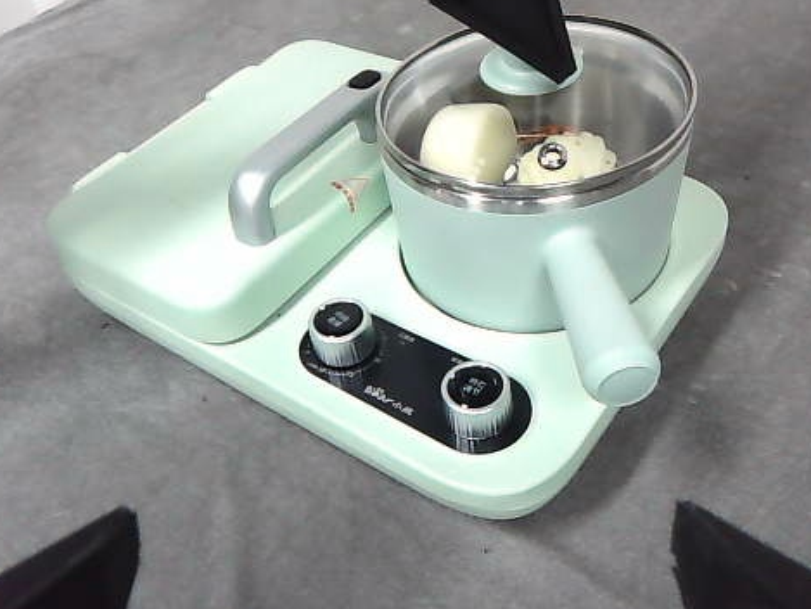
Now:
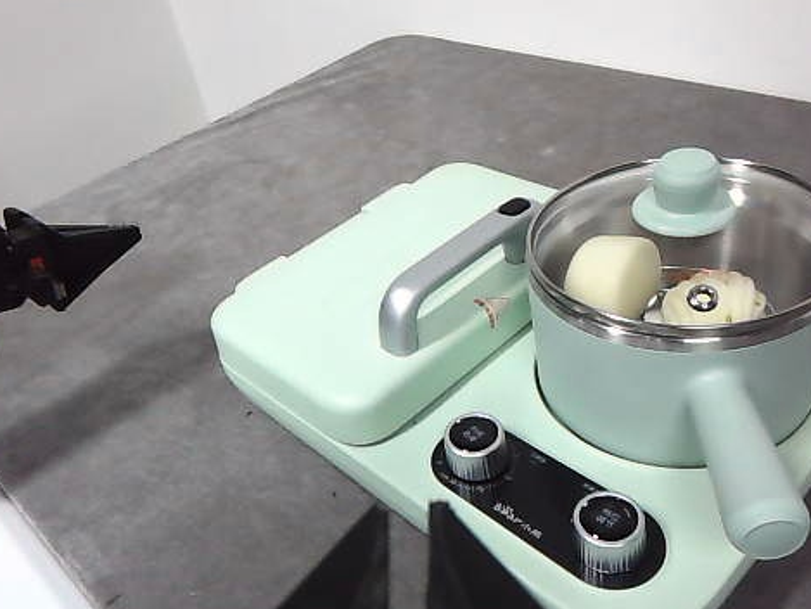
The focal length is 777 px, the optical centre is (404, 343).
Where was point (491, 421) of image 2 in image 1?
[356, 305]
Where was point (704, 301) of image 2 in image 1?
[554, 160]
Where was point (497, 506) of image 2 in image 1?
[368, 388]
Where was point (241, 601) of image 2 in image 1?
hidden
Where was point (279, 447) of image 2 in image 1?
[141, 357]
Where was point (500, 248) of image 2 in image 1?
[353, 125]
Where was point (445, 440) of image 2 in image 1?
[310, 329]
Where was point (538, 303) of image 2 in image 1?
[394, 178]
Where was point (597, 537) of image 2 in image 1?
[465, 406]
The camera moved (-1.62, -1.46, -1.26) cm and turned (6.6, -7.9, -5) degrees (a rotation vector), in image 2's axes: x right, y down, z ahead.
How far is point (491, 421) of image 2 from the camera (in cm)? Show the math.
Same point in image 1: (356, 305)
Lens distortion: small
Without the rotation = (356, 305) rotated by (-6.6, 7.9, 5) degrees = (463, 395)
Shift in x = 463 − 491 = -28 px
Pixels from centre = 463 − 404 = 59 px
Depth = (focal length × move right − pixels from centre × move ahead) ÷ shift = (777 × (-1.62) − 59 × (-1.26)) ÷ (-28) = (-1258.74 − (-74.34)) ÷ (-28) = -1184.4 ÷ (-28) = 42.3 cm
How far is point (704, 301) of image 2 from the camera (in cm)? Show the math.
Same point in image 1: (554, 160)
Lens distortion: small
Without the rotation = (554, 160) rotated by (-6.6, 7.9, 5) degrees = (677, 266)
Shift in y = 266 − 301 = -35 px
Pixels from centre = 266 − 343 = -77 px
Depth = (focal length × move down − pixels from centre × move ahead) ÷ shift = (777 × (-1.46) − (-77) × (-1.26)) ÷ (-35) = (-1134.42 − 97.02) ÷ (-35) = -1231.44 ÷ (-35) = 35.2 cm
